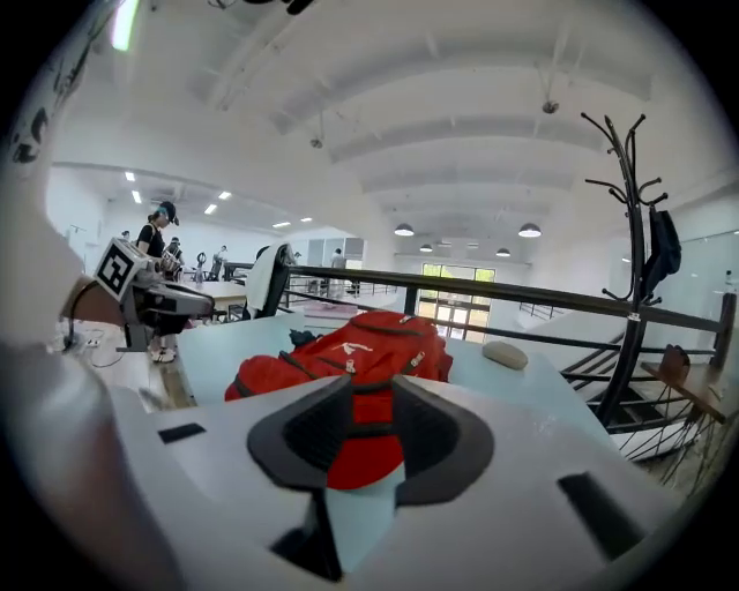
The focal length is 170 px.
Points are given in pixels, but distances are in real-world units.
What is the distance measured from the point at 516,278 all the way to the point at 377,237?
6269mm

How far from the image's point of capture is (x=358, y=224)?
215.80 inches

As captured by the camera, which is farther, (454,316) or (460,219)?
(454,316)

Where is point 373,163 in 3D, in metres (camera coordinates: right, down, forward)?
(0.062, -3.200, 3.827)

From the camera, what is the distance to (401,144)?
2.929m

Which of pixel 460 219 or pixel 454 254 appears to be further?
pixel 454 254

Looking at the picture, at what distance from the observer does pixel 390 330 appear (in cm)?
39.7

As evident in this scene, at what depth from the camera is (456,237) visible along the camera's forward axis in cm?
661.4

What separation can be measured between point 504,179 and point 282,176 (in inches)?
199.75

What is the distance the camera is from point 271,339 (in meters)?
0.557

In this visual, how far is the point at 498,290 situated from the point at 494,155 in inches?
155.31

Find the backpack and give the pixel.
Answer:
(358, 345)

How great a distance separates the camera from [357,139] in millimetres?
2989

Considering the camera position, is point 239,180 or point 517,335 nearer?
point 517,335

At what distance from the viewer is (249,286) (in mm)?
1058

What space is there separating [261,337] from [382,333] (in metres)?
0.465

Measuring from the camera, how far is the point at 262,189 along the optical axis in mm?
2695

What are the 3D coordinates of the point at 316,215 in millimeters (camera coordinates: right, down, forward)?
(-1354, -1858, 4039)
